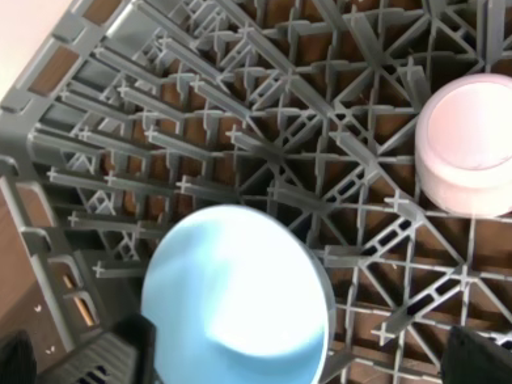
**camera to the pink cup distance pls
Tell me briefly.**
About 20.1 cm.

**For alignment with the pink cup, is a left correction of the hand required? (Y/N)**
N

**Vertically, in the gripper's view, how far is the pink cup from the jaws' center line? Tell me briefly.**
The pink cup is 2.4 cm up.

